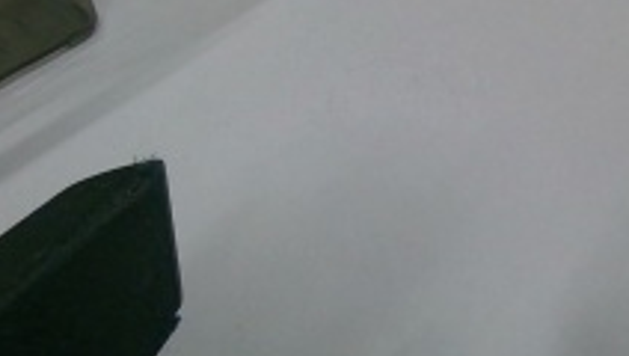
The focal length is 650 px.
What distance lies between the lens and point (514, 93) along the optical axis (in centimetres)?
19.6

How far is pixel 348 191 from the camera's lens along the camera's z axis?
175 mm

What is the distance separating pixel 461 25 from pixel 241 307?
12.3cm

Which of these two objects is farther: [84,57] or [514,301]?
[84,57]

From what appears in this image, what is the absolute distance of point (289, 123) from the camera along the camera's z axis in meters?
0.192

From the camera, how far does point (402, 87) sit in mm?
200

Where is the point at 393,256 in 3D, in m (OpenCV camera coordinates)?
(0.020, 0.020, 0.162)

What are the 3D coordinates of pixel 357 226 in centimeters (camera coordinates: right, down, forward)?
(1.2, 1.3, 16.8)

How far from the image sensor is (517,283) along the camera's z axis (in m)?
0.155

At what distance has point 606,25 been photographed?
216 millimetres

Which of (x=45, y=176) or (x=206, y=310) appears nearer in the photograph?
(x=206, y=310)

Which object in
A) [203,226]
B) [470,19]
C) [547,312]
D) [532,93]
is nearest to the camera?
[547,312]

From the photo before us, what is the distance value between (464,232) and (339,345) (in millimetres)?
44

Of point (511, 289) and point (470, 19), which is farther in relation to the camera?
point (470, 19)

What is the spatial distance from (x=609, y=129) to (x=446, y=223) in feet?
0.211

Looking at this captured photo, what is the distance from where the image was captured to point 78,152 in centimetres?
18.8

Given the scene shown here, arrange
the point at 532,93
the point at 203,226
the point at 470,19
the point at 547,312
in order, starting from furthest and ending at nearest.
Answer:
1. the point at 470,19
2. the point at 532,93
3. the point at 203,226
4. the point at 547,312

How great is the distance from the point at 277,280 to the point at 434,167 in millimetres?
54

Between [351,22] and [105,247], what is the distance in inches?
6.34

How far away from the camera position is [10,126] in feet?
0.641

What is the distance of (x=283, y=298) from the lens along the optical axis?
15.7 centimetres

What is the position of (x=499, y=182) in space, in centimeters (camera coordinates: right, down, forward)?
(5.2, 0.1, 17.5)

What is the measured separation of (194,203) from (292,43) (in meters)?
0.068
